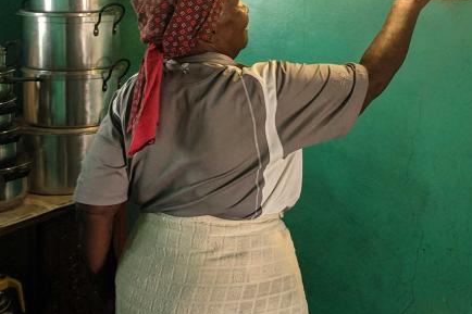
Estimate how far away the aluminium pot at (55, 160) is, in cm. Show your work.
Opposite edges: (22, 129), (96, 129)
Physical span ≈ 21.0 cm
Span in pixels = 96 - 22 = 74 px
Focal length ≈ 750 px
Depth = focal length * physical span / span in pixels = 750 * 21.0 / 74 = 212.8 cm
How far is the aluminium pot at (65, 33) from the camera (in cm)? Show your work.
Opposite edges: (20, 41), (118, 35)
Physical span ≈ 27.8 cm
Span in pixels = sqrt((118 - 20)^2 + (41 - 35)^2) = 98 px
Depth = focal length * physical span / span in pixels = 750 * 27.8 / 98 = 212.8 cm
